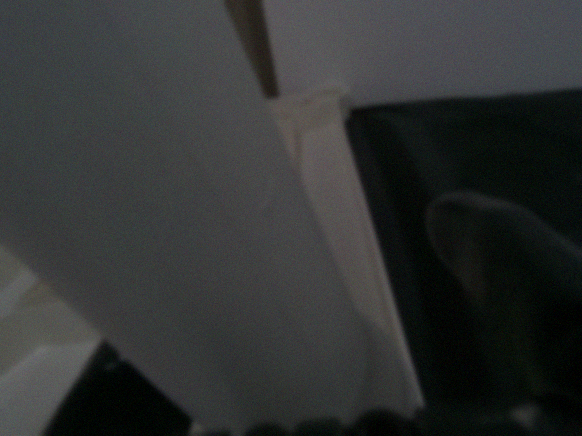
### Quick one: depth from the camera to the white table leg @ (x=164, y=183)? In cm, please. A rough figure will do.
6 cm

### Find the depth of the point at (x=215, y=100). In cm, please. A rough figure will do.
7 cm

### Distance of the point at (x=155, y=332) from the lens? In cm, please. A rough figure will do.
6 cm

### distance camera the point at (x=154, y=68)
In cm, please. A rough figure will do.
6 cm

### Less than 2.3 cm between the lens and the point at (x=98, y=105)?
no

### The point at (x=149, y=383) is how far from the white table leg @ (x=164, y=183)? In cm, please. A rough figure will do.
4 cm

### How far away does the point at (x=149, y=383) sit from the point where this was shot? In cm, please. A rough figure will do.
7 cm

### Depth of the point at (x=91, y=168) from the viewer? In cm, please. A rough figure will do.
5 cm

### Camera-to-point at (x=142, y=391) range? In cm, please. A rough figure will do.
7 cm

